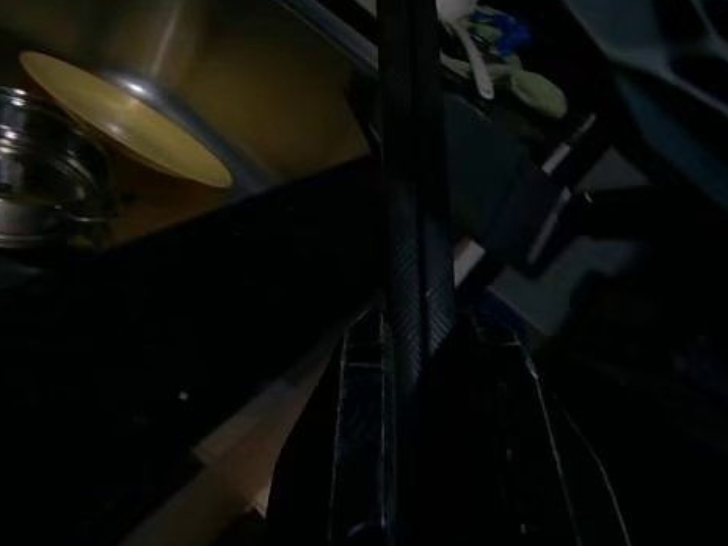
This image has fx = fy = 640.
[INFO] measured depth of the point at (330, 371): 0.088 m
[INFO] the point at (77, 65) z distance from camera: 0.639 m
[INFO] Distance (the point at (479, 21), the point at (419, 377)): 0.732 m
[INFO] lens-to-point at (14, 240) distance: 0.476 m
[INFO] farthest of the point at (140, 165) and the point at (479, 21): the point at (479, 21)
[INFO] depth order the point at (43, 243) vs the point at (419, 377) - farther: the point at (43, 243)
